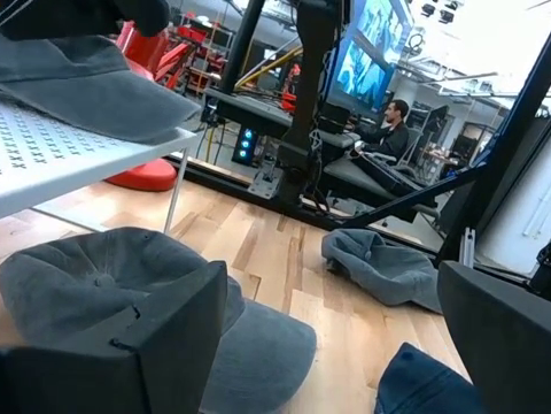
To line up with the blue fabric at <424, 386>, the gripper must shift right.
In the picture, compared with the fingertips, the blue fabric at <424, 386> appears lower.
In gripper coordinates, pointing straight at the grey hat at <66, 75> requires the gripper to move up.
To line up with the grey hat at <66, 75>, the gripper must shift left.
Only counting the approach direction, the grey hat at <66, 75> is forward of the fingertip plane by 0.21 m.
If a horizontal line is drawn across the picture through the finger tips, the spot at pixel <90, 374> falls below it.
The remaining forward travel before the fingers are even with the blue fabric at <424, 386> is 0.15 m.
